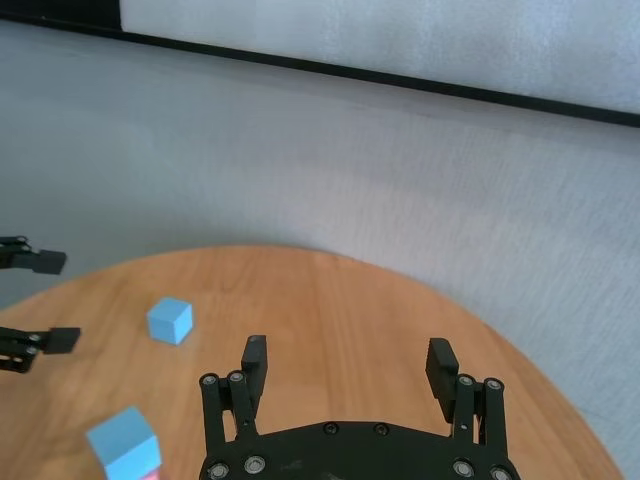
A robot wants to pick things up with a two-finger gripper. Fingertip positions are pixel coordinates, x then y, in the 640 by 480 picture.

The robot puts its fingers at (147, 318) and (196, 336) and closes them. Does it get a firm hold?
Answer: Yes

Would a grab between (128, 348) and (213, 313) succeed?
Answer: Yes

